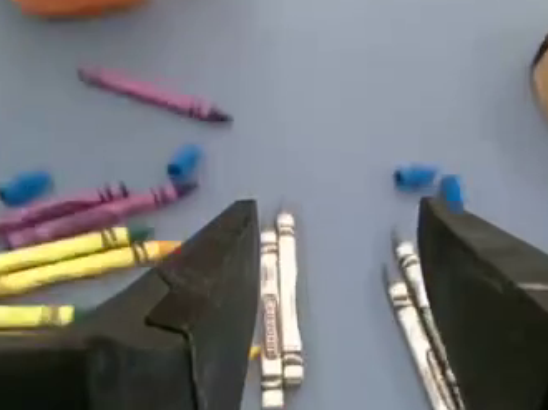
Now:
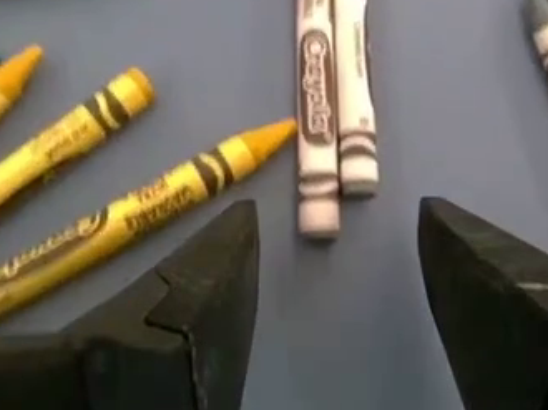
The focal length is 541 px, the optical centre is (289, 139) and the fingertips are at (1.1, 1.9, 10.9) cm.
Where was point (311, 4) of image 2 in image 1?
[267, 278]
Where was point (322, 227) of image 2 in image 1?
[274, 404]
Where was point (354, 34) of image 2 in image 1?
[290, 294]
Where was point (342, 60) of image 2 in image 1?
[284, 309]
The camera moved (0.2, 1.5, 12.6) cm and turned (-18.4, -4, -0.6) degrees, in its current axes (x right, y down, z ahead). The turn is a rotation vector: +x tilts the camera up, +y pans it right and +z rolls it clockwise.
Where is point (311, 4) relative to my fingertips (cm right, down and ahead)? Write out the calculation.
Match in image 1: (267, 278)
Lens distortion: small
With the camera's turn undone = (267, 278) rotated by (18.4, 4, 0.6) degrees = (305, 101)
Disparity in y = 101 - 4 = 97 px
Pixels from centre = 101 - 139 = -38 px
Depth = (focal length * move down - pixels from centre * move ahead) / disparity = (541 * 1.5 - (-38) * 12.6) / 97 = (811.5 - (-478.8)) / 97 = 1290.3 / 97 = 13.3 cm
Right of the camera = (x - centre x) * depth / focal length = (311 - 289) * 13.3 / 541 = 0.5 cm
Down from the camera = (y - centre y) * depth / focal length = (4 - 139) * 13.3 / 541 = -3.3 cm
Offset = (right, down, depth) - fingertips = (0.5, -3.3, 13.3) - (1.1, 1.9, 10.9) = (-0.6, -5.2, 2.4) cm
Between the fingers? no
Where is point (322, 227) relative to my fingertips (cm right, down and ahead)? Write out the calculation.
Match in image 1: (274, 404)
Lens distortion: small, but the point shifts too little to triangulate reliably
Depth ≈ 11.2 cm
Right of the camera = (x - centre x) * depth / focal length = (322 - 289) * 11.2 / 541 = 0.7 cm
Down from the camera = (y - centre y) * depth / focal length = (227 - 139) * 11.2 / 541 = 1.8 cm
Offset = (right, down, depth) - fingertips = (0.7, 1.8, 11.2) - (1.1, 1.9, 10.9) = (-0.4, -0.1, 0.3) cm
Between the fingers? yes
